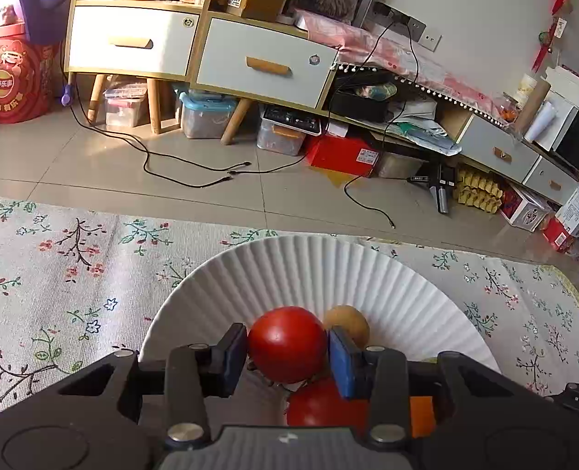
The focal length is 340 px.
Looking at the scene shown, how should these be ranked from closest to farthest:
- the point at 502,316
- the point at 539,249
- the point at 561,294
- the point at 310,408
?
the point at 310,408
the point at 502,316
the point at 561,294
the point at 539,249

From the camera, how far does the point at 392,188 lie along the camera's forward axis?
3.912 ft

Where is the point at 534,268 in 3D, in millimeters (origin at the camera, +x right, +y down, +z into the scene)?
(341, 41, 388)

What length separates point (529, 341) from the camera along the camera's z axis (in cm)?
27.4

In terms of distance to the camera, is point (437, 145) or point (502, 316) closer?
point (502, 316)

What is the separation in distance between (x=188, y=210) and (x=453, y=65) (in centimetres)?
118.4

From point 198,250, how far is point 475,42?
1.450 meters

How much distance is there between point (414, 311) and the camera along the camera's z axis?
0.697 feet

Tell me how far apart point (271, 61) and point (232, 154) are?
0.307 m

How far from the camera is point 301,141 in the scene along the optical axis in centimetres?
108.9

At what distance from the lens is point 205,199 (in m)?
0.825

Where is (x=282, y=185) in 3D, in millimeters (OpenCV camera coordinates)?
(-20, -141, 973)

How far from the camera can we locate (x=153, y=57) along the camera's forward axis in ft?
2.595

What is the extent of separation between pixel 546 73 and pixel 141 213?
1747 mm

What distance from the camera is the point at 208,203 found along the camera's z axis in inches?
32.15

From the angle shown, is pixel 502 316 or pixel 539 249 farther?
pixel 539 249

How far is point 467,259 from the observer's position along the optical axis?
34.1cm

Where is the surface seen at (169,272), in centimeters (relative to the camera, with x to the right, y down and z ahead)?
(-7.8, 2.4, 21.2)

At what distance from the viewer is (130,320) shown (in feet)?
0.578

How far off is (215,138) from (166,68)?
295mm

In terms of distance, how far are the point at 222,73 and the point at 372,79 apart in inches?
16.91

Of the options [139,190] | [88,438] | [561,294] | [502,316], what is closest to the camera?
[88,438]

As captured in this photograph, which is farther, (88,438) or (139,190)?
(139,190)
